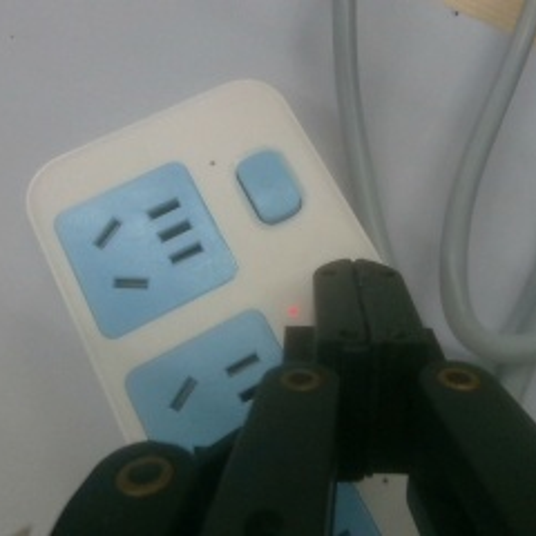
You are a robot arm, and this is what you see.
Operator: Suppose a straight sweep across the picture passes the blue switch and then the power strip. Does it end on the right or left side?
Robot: left
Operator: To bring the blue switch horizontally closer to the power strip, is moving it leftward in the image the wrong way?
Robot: no
